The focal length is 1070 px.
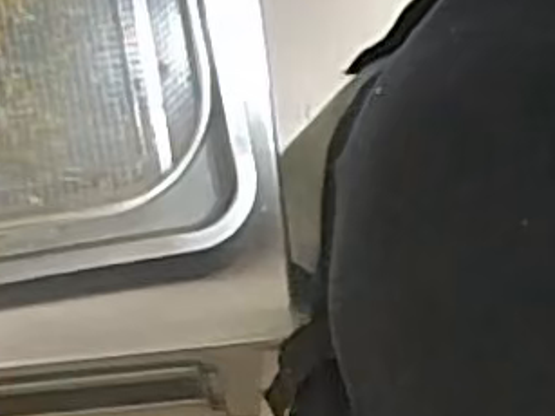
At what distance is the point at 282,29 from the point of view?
1421mm

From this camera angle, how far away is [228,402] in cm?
129.0

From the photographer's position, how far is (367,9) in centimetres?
144.9

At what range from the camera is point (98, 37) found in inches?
27.17

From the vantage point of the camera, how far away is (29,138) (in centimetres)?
67.6

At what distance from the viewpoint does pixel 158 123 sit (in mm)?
680

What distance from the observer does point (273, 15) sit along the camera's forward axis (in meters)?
1.424

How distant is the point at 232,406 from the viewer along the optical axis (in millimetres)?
1290
